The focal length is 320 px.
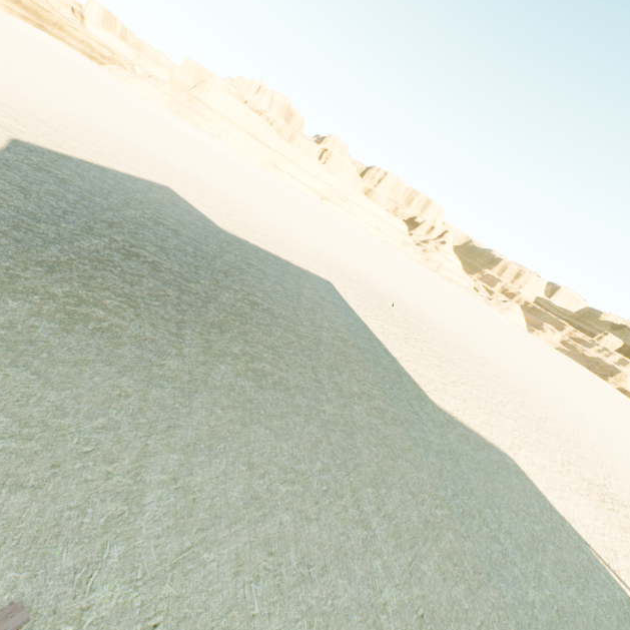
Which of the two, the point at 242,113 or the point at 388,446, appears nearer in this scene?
the point at 388,446

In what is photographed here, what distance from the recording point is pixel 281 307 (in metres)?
11.6

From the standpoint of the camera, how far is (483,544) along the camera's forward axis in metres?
6.60

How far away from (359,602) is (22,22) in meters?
90.7

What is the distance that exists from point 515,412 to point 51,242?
19.7 m

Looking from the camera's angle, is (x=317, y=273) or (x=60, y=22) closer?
(x=317, y=273)

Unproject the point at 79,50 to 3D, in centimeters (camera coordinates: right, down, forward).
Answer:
(-4732, -5323, 6499)

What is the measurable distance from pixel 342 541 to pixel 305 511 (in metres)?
0.70

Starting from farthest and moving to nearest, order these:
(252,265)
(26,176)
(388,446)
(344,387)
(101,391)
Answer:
1. (252,265)
2. (26,176)
3. (344,387)
4. (388,446)
5. (101,391)

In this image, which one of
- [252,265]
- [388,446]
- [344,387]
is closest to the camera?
[388,446]

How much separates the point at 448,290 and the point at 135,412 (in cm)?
6878

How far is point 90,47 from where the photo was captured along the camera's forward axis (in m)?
66.7

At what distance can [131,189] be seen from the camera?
1383cm

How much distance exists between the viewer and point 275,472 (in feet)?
17.7

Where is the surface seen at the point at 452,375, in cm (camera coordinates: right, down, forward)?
(682, 298, 1585)

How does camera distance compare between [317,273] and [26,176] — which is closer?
[26,176]

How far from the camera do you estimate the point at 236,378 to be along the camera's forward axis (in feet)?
22.8

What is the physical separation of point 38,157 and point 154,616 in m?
14.4

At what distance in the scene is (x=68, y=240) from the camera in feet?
26.2

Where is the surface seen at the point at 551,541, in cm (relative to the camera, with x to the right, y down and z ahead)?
(596, 570, 802)

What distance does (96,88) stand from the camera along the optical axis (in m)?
38.3

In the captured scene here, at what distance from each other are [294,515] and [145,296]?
19.2 ft

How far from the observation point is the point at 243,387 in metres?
6.81
